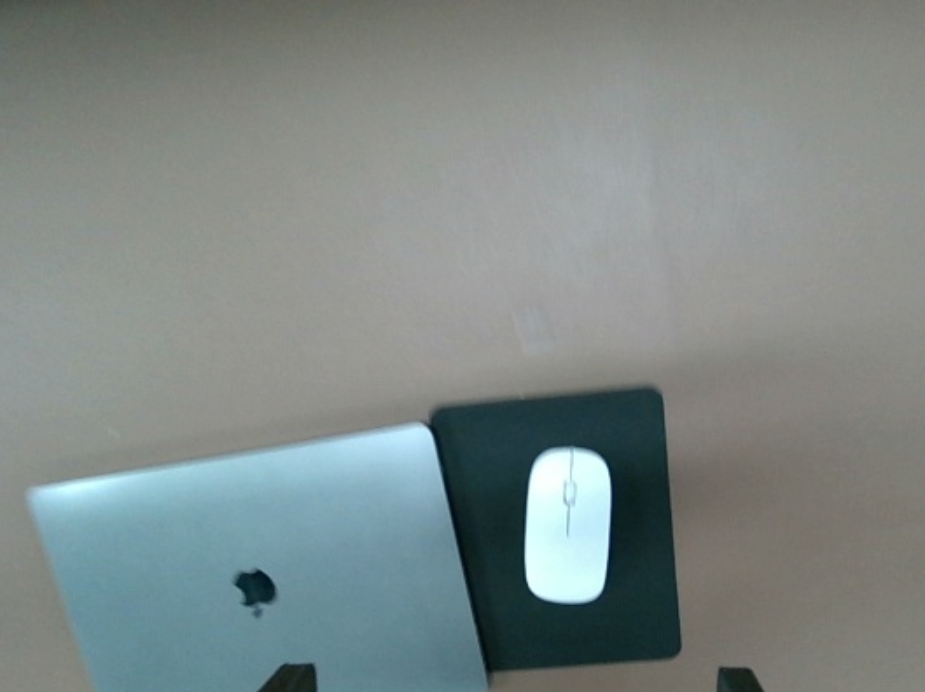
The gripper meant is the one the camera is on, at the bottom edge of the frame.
Q1. how far do I still have to push forward to be even with the mouse at 569,479
A1. roughly 12 in

Q2. Is the mouse at 569,479 to the gripper's left or to its right?
A2. right

